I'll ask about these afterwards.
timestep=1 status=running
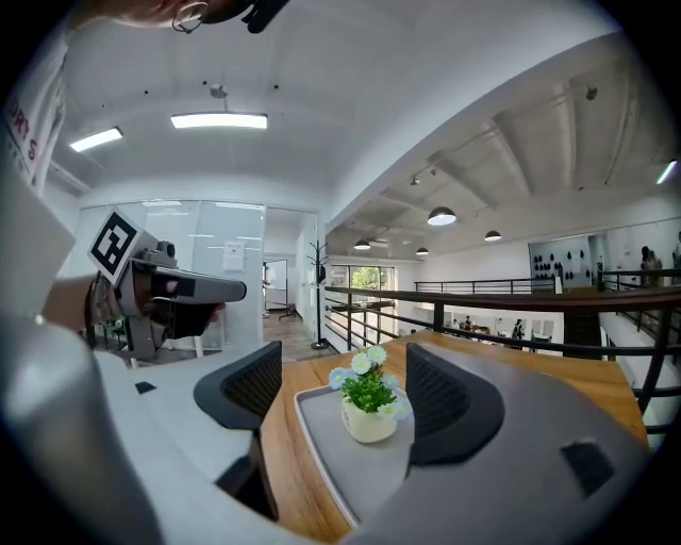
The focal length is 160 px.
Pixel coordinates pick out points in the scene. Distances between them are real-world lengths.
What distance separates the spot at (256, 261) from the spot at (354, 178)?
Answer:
1.88 metres
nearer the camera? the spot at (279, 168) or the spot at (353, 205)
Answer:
the spot at (353, 205)
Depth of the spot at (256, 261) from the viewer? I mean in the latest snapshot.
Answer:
2.34 metres
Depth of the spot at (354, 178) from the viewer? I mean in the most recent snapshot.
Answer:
1.94 metres
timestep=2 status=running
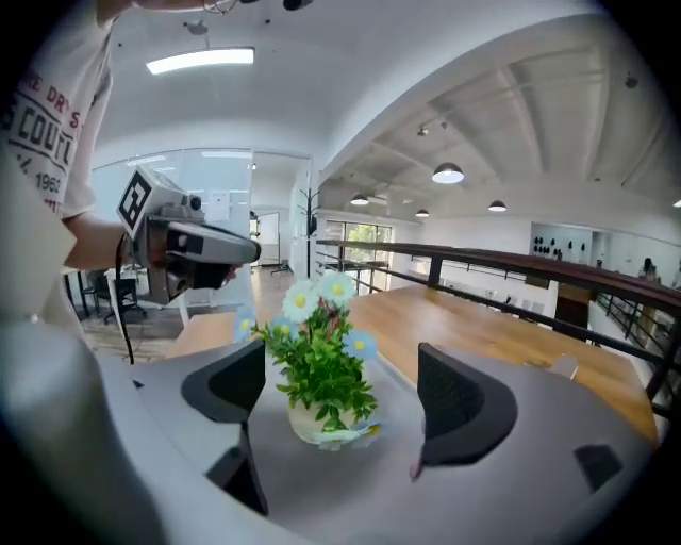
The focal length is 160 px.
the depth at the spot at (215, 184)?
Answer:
1.78 metres
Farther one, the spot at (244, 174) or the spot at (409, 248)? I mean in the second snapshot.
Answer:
the spot at (244, 174)
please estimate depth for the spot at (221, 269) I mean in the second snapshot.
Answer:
0.17 metres
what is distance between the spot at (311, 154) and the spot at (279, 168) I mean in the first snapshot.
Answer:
0.72 metres
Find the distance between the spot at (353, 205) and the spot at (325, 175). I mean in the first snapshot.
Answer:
1.32 metres
